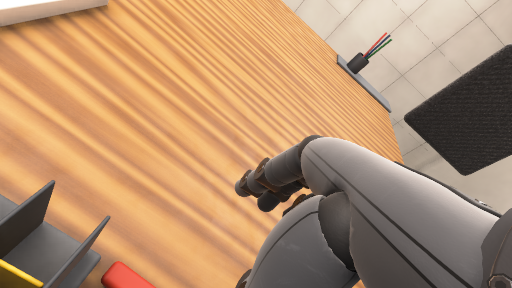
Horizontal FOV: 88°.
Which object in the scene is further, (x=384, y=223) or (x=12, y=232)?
(x=12, y=232)

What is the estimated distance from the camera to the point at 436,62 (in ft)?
6.636

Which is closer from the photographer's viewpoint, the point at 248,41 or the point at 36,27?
the point at 36,27

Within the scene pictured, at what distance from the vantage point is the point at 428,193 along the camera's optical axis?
68mm

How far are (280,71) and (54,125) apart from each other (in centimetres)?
60.3

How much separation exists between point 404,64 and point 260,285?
2.404m

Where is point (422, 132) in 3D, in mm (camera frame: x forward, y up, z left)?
(1327, 57, -830)

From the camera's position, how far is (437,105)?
4.055 ft

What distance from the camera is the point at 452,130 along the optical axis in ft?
4.210

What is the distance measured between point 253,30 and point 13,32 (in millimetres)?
633

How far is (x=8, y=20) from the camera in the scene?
1.068ft

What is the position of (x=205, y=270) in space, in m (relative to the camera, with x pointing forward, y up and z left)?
(0.304, -0.144, 0.058)

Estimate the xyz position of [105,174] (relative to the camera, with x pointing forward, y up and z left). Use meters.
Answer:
(0.298, -0.034, 0.168)

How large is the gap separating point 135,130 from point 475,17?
2363mm

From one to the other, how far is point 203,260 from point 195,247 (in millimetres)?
17

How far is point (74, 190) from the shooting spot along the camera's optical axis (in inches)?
10.61

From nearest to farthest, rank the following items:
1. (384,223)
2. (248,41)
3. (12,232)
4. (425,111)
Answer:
(384,223)
(12,232)
(248,41)
(425,111)

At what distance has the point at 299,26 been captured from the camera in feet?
4.085

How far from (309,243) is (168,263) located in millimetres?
250

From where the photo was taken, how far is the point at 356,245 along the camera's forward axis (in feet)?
0.234

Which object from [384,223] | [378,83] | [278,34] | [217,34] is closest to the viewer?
[384,223]

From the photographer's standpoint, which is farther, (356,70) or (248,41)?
(356,70)

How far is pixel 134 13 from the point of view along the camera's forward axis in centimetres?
50.9
